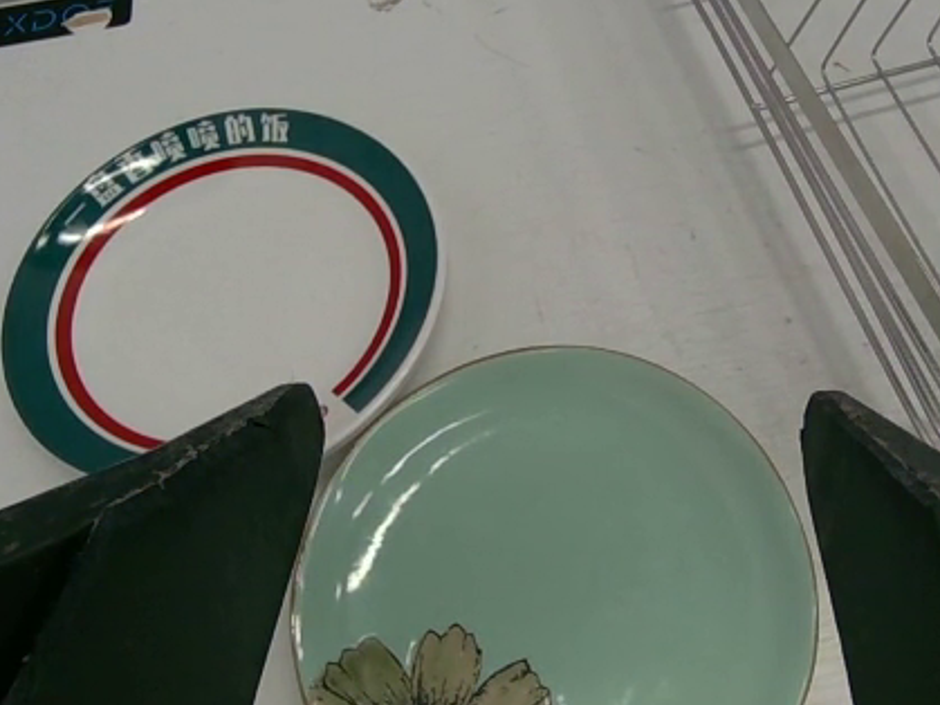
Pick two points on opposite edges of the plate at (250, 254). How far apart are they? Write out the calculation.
Actual size ≈ 20.1 cm
Opposite edges: (6, 303), (440, 266)
Apparent size = √((440 − 6)² + (303 − 266)²) = 436 px
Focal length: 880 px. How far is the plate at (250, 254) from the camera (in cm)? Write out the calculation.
Distance = focal length × actual size / apparent size = 880 × 20.1 / 436 = 40.6 cm
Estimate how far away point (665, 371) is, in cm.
37.9
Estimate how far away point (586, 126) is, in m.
0.470
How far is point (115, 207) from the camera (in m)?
0.428
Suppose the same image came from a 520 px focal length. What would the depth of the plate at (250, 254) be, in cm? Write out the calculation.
Distance = focal length × actual size / apparent size = 520 × 20.1 / 436 = 24.0 cm
